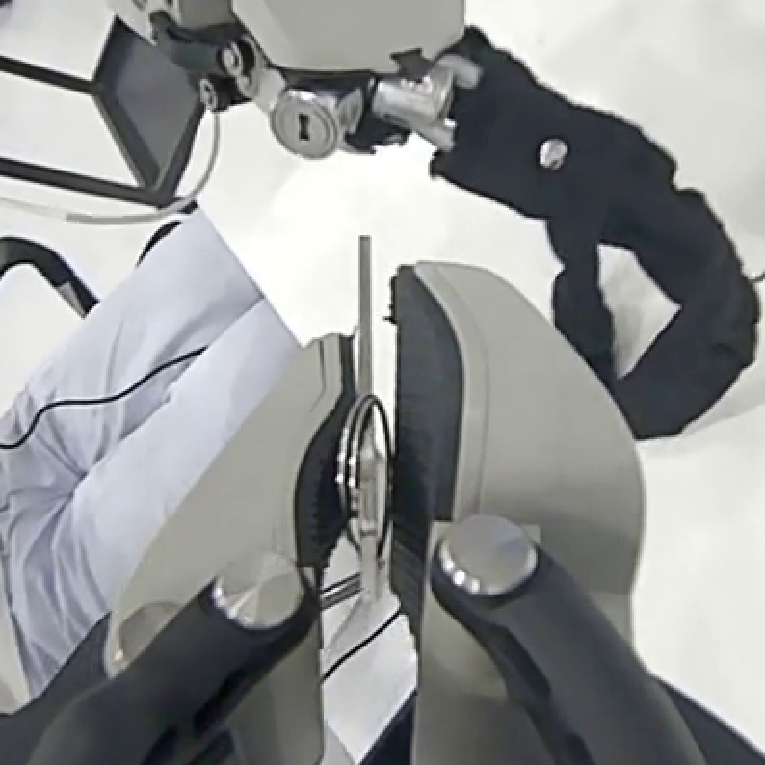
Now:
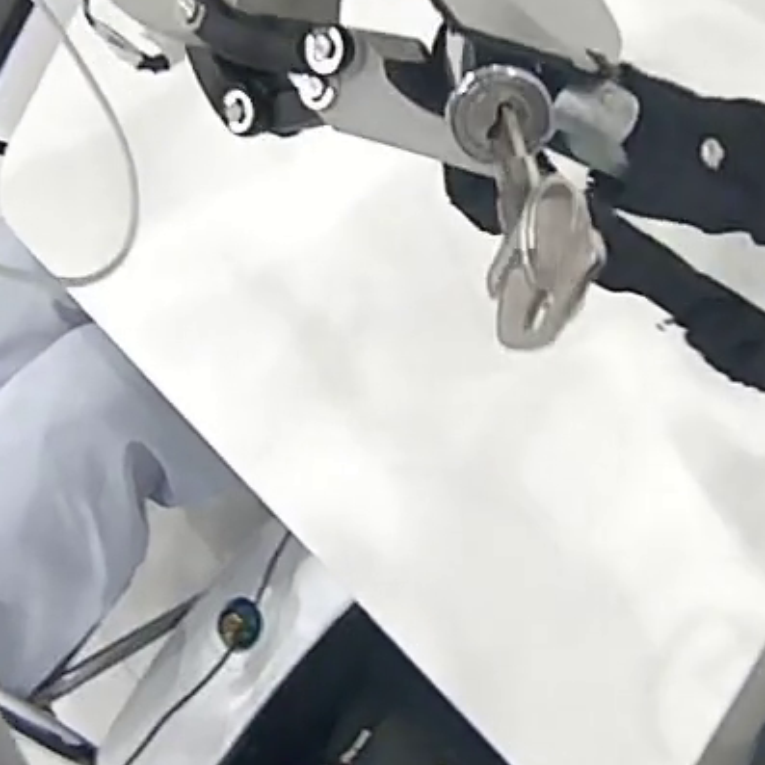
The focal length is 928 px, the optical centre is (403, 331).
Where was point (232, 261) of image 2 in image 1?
[366, 226]
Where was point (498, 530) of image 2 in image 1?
hidden
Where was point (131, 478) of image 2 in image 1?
hidden
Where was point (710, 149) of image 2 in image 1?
moved
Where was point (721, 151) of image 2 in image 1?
moved
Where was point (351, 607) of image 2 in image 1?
hidden
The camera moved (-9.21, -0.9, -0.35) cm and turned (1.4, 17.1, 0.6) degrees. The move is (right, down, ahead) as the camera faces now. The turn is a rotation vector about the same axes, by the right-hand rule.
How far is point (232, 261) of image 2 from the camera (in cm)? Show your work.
Match in image 1: (366, 226)
Lens distortion: small
Without the rotation = (366, 226) rotated by (-1.4, -17.1, -0.6) degrees = (76, 245)
Disparity in x = 76 − 232 = -156 px
Pixels from centre = 76 − 403 = -327 px
Depth = (focal length × move right − pixels from centre × move ahead) / disparity = (928 × (-9.21) − (-327) × (-0.35)) / (-156) = (-8546.88 − 114.45) / (-156) = -8661.33 / (-156) = 55.5 cm
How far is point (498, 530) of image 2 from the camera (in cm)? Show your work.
Match in image 1: hidden, so can't triangulate
Depth ≈ 44.9 cm
